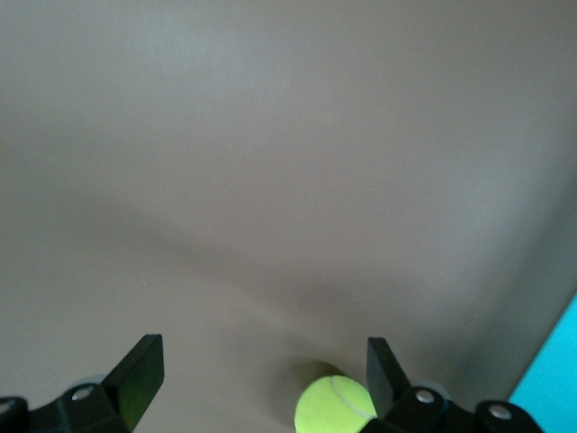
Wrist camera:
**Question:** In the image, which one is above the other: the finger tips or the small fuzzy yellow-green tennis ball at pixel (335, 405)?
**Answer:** The finger tips.

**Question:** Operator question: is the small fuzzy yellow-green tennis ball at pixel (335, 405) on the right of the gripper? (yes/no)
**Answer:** Yes.

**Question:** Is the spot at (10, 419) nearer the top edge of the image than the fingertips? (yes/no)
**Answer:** No.

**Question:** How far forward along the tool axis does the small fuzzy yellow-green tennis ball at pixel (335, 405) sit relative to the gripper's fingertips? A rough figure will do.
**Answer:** Approximately 10 centimeters.

